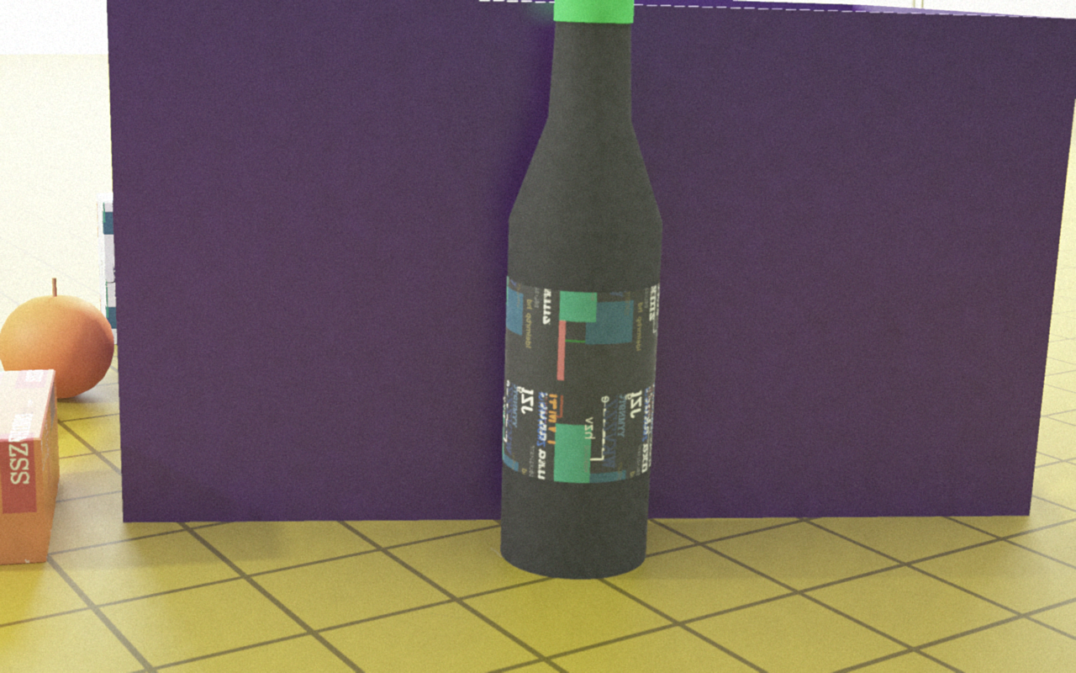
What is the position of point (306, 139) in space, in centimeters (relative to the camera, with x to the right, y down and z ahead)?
(-9.4, -8.0, 61.7)

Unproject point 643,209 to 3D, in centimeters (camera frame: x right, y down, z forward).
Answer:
(4.0, -4.8, 57.9)

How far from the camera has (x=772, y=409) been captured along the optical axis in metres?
0.665

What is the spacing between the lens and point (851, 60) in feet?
2.077

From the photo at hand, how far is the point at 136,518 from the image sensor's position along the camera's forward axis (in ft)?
2.119

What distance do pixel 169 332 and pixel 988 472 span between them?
363mm

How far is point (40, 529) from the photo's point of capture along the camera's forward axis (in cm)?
59.5

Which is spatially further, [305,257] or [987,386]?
[987,386]

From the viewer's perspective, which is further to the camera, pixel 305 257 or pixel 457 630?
pixel 305 257

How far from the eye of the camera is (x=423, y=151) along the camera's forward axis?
62.3 centimetres

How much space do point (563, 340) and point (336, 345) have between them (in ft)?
0.364

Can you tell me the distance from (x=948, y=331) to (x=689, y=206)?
0.129 meters

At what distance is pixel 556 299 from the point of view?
576 millimetres

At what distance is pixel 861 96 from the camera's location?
2.090ft

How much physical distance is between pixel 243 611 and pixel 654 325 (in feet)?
0.622

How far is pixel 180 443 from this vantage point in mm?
640

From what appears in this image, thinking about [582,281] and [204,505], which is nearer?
[582,281]
